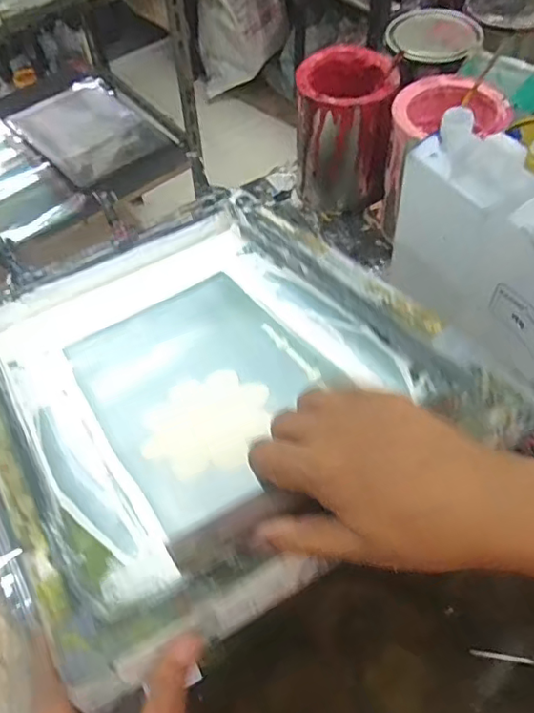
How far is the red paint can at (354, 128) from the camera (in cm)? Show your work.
Edge pixels: (348, 44), (348, 212)
Physical span ≈ 19.7 cm
Span in pixels = 212 − 44 = 168 px
Focal length ≈ 560 px
Depth = focal length × physical span ÷ span in pixels = 560 × 19.7 ÷ 168 = 65.7 cm
